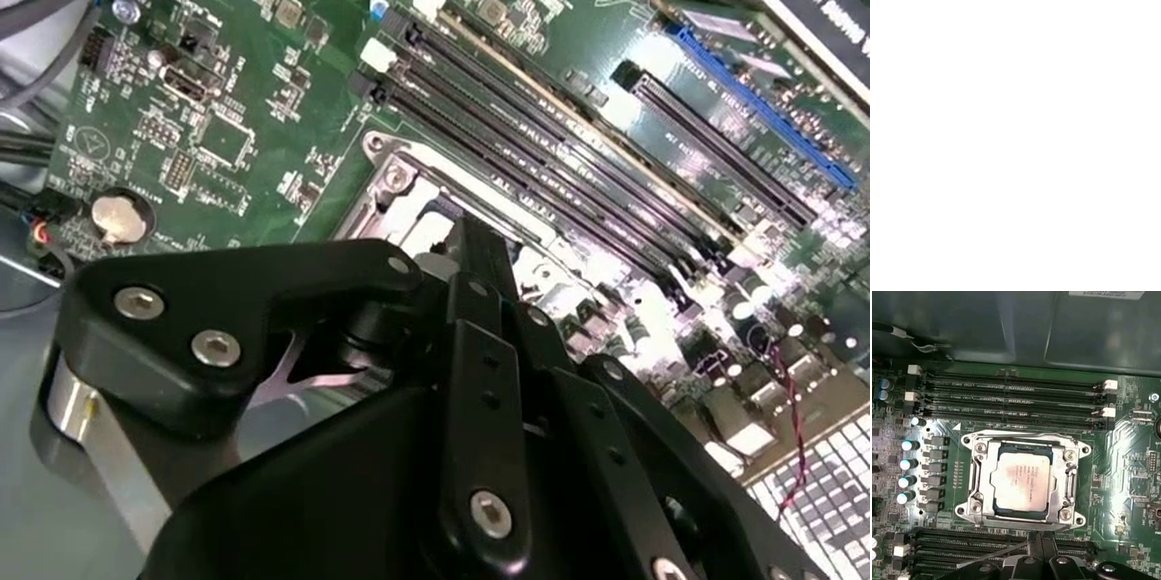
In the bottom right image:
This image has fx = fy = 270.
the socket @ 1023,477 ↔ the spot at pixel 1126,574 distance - 11.3 centimetres
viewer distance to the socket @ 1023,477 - 20.6 centimetres
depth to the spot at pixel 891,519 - 21.6 centimetres
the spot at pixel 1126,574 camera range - 10.1 centimetres
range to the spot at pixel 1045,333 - 16.0 centimetres
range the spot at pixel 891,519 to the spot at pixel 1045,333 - 18.3 centimetres
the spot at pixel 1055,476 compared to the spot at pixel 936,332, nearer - the spot at pixel 936,332
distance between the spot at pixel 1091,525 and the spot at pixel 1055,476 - 5.0 centimetres
